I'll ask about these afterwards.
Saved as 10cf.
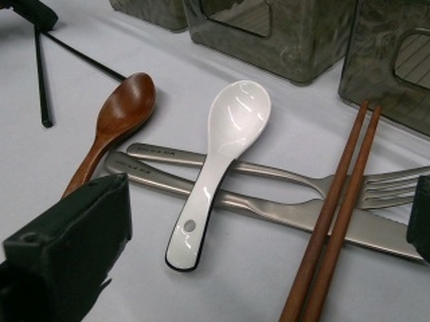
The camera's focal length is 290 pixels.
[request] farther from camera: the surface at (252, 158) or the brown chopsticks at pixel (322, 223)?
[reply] The surface at (252, 158) is deeper.
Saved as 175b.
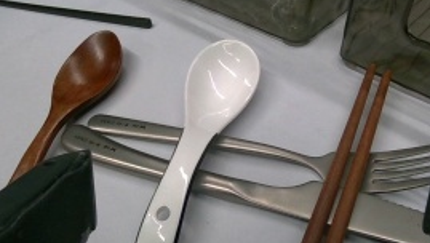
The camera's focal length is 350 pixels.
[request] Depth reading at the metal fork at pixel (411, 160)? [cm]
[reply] 15.7 centimeters or so.
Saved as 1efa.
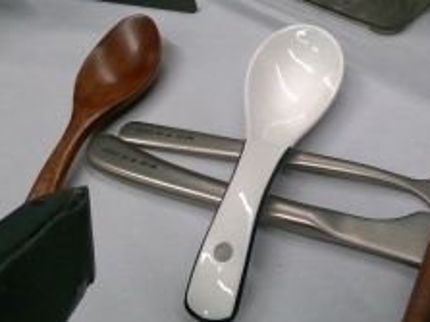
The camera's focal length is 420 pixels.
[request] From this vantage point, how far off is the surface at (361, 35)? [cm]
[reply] I'd say 21.3 centimeters.
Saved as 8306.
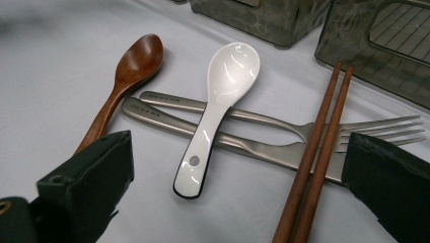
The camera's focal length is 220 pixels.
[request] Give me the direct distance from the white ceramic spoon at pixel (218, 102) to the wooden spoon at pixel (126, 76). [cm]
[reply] roughly 9.0 centimeters
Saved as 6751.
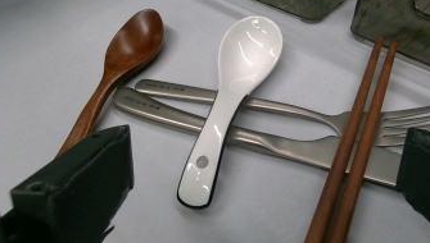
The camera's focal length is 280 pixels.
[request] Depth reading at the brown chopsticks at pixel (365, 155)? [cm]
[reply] Around 12.8 centimeters.
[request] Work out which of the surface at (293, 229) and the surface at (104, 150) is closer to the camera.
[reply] That's the surface at (104, 150).
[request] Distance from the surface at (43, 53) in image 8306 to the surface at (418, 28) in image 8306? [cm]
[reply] They're about 40.2 centimeters apart.
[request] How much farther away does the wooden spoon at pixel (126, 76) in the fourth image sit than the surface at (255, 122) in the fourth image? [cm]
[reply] The wooden spoon at pixel (126, 76) in the fourth image sits 3.3 centimeters further back.
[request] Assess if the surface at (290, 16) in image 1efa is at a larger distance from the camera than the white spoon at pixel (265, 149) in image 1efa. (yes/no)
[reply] yes
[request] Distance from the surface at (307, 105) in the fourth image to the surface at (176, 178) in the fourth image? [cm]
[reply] Looks like 11.1 centimeters.
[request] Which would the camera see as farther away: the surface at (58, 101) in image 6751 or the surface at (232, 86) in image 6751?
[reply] I'd go with the surface at (58, 101) in image 6751.
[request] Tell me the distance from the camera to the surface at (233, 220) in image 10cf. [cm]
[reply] Depth: 15.9 centimeters.
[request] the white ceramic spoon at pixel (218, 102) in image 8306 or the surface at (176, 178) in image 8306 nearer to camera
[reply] The surface at (176, 178) in image 8306, it seems.
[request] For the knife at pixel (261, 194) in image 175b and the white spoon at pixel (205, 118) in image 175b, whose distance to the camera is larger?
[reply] The white spoon is more distant.
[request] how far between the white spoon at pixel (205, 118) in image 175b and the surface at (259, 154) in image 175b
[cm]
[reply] Straight line: 3.3 centimeters.
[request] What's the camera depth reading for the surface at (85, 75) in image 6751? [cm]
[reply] Roughly 21.6 centimeters from the viewpoint.
